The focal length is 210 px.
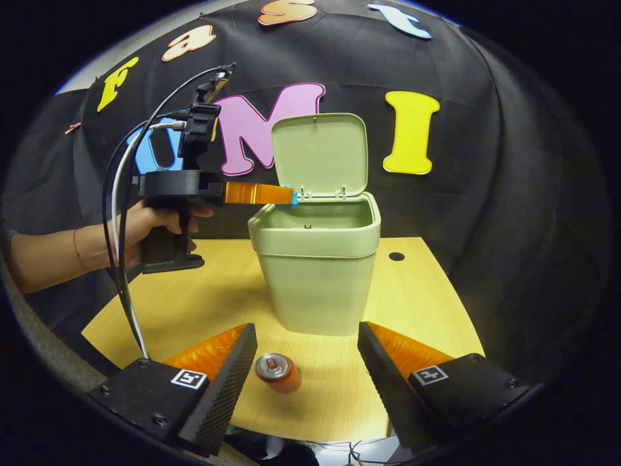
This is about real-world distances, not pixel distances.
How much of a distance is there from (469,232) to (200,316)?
0.906 metres

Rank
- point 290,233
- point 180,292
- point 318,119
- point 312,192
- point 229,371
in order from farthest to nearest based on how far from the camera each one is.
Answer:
point 180,292 > point 312,192 > point 318,119 > point 290,233 > point 229,371

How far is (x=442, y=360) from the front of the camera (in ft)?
0.243

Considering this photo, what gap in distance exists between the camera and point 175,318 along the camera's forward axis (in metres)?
0.416

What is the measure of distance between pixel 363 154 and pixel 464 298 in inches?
26.91

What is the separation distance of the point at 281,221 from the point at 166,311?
43.5 centimetres

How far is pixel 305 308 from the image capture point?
1.111 feet

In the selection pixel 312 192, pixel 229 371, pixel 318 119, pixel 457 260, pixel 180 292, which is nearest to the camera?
pixel 229 371

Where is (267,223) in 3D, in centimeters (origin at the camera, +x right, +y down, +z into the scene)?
(-7.3, -1.8, 34.8)

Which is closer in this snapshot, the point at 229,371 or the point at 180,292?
the point at 229,371

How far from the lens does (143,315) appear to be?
0.409m

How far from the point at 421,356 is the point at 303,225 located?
16.33 inches

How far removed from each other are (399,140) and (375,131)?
7.1cm

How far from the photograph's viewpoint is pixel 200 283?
560 mm

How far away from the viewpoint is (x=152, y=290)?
523 millimetres

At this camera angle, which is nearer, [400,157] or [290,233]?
[290,233]

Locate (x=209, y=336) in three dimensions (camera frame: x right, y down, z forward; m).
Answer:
(-0.227, 0.262, 0.374)

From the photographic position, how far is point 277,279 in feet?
1.030

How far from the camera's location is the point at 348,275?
0.915 feet

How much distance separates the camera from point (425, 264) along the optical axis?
21.62 inches

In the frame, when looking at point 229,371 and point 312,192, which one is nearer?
point 229,371

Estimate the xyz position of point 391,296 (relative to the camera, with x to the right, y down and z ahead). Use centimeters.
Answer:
(19.8, 17.1, 45.7)

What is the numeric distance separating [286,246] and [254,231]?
52 mm
